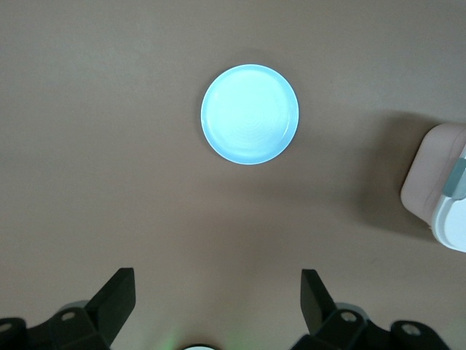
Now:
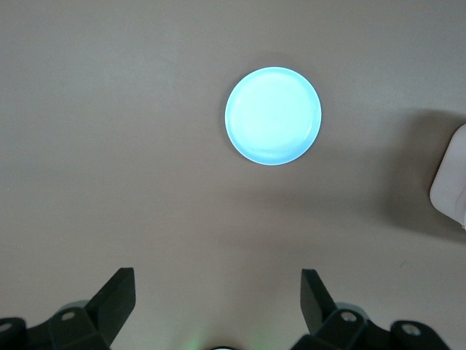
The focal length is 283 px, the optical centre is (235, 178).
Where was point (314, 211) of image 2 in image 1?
[290, 210]
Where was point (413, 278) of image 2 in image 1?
[383, 274]
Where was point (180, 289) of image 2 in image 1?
[155, 289]
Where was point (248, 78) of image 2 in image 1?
[225, 75]
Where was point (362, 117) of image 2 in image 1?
[338, 118]
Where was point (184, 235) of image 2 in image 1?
[158, 235]
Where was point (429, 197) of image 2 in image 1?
[399, 196]
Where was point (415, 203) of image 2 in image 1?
[387, 202]
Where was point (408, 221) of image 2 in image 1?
[380, 219]
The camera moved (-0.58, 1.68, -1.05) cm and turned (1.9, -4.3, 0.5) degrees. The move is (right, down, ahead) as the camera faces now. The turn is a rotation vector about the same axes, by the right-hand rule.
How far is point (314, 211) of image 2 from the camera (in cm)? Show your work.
Same point in image 1: (290, 210)
Lens distortion: small
With the camera's turn undone = (290, 210) rotated by (-1.9, 4.3, -0.5) degrees = (313, 220)
Shift in y = 220 - 211 = 9 px, too small to triangulate
Estimated depth: about 60.9 cm
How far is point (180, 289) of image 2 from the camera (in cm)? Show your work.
Same point in image 1: (155, 289)
Lens distortion: small
With the camera's turn undone = (155, 289) rotated by (-1.9, 4.3, -0.5) degrees = (178, 298)
Shift in y = 298 - 289 = 9 px, too small to triangulate
Estimated depth: about 65.6 cm
